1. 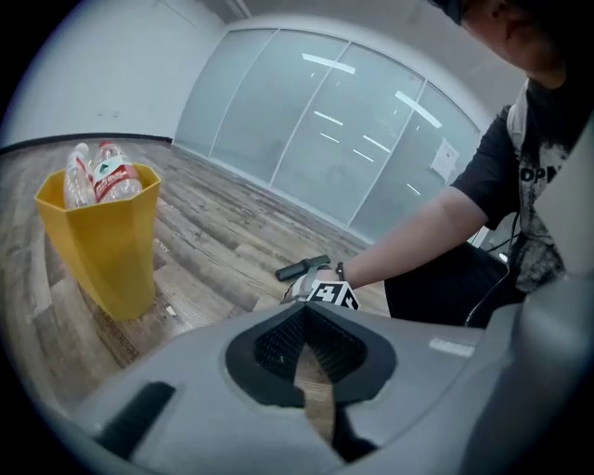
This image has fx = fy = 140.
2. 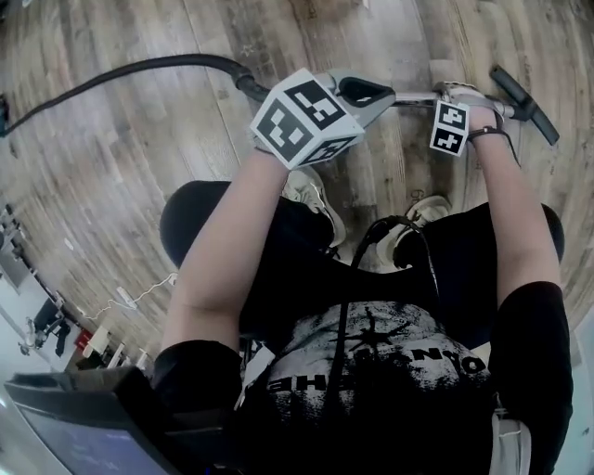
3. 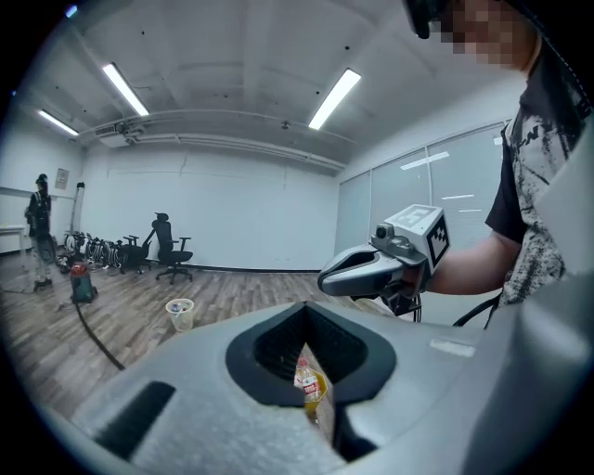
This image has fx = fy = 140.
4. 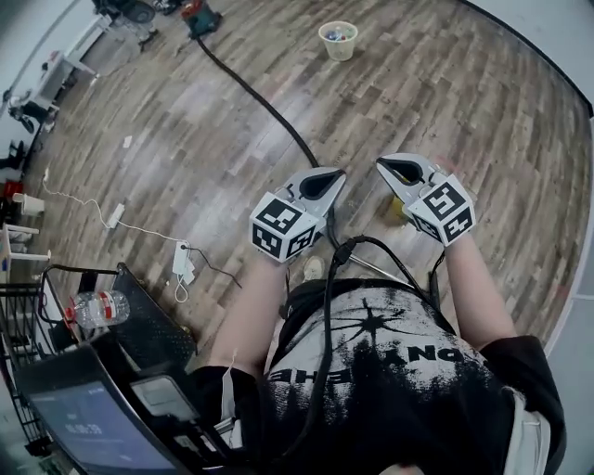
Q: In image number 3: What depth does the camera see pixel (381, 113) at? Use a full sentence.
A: The camera sees pixel (381, 113) at a depth of 2.052 m.
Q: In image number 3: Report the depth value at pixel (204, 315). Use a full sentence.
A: The distance between the camera and pixel (204, 315) comes out to 1.267 m.
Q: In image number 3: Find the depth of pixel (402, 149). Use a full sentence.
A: In camera coordinates, pixel (402, 149) has a depth of 1.824 m.
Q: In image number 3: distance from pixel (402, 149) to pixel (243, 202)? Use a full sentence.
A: The vector from pixel (402, 149) to pixel (243, 202) has a length of 3.227 m.
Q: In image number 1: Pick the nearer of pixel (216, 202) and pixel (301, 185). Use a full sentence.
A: The nearer to the camera, of pixel (216, 202) and pixel (301, 185), is pixel (216, 202).
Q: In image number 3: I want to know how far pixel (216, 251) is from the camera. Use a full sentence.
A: Pixel (216, 251) is at a depth of 2.769 m.
